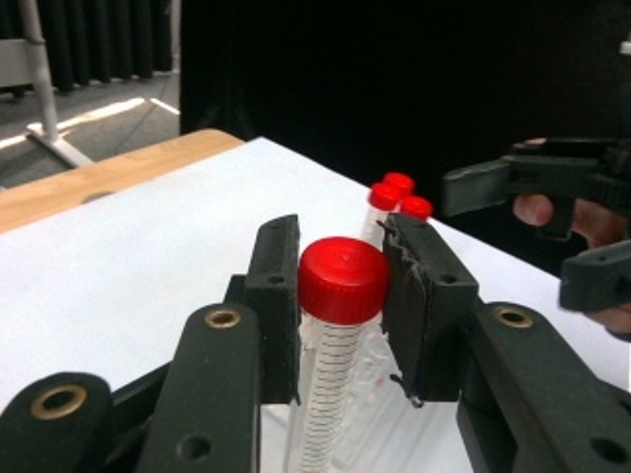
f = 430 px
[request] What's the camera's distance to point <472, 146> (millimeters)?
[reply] 1105 millimeters
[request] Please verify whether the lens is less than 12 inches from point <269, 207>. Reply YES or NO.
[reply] NO
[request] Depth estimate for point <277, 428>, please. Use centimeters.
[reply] 27.5 centimeters
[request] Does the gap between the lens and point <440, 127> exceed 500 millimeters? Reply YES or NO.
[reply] YES
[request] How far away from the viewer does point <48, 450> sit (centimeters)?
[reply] 4.7 centimeters
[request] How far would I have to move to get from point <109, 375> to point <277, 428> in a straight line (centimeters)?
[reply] 11.8 centimeters
